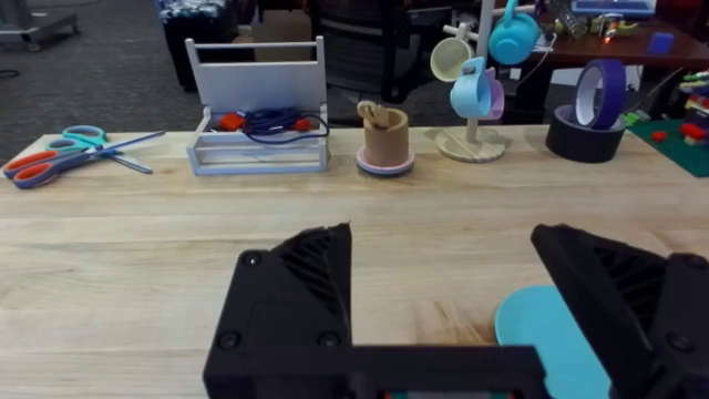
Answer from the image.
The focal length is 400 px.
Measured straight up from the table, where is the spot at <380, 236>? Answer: 0.0 cm
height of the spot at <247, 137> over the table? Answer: 4.4 cm
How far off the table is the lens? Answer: 29.6 cm
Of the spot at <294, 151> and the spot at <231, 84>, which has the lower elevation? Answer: the spot at <294, 151>
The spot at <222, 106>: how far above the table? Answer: 5.3 cm
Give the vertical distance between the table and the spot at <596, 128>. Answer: 4.7 cm
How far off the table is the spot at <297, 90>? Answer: 7.8 cm
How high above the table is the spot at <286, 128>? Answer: 4.5 cm
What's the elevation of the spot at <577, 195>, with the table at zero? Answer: 0.0 cm
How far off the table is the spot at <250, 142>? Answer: 3.3 cm
